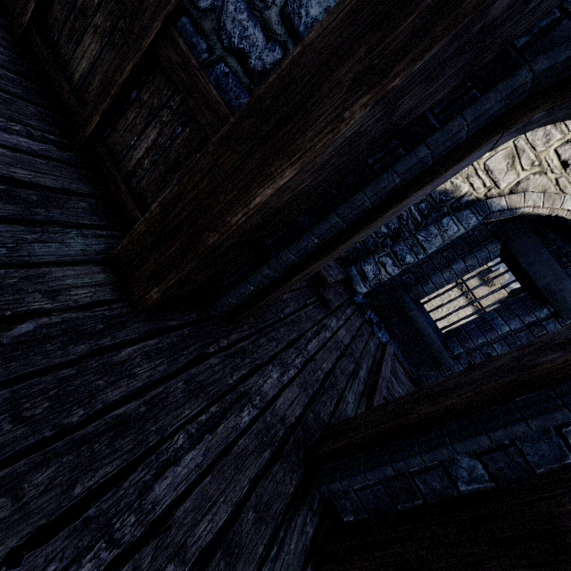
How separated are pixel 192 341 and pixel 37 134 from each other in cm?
159

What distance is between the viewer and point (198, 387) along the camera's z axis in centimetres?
166

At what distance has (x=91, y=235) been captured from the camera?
1.66 meters

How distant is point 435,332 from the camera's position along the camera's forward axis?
612 centimetres

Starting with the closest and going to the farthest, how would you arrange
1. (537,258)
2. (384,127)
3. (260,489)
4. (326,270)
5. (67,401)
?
(67,401), (384,127), (260,489), (326,270), (537,258)

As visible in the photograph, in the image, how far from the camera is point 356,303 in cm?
564

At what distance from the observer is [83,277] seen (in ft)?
4.85

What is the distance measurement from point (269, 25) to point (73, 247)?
1.51 metres

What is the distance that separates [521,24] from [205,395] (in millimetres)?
2241

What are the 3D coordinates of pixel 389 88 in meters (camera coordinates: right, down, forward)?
(0.37, -0.69, 1.00)

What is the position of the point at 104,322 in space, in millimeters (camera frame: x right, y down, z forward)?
(-908, 186, 1436)

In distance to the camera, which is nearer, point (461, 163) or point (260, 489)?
point (461, 163)

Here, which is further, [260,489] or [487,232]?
[487,232]

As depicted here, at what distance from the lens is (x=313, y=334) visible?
3.31m

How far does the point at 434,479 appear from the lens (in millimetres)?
1585

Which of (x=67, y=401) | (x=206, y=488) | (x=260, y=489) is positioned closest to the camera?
(x=67, y=401)

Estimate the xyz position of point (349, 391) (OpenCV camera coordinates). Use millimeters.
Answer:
(719, 1191, 3217)

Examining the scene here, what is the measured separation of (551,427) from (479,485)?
1.55 feet

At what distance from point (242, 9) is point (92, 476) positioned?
220 centimetres

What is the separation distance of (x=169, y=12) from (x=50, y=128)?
1.07 m

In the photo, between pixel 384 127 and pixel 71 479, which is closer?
pixel 71 479

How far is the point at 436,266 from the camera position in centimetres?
598

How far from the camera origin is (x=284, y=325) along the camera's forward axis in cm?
288
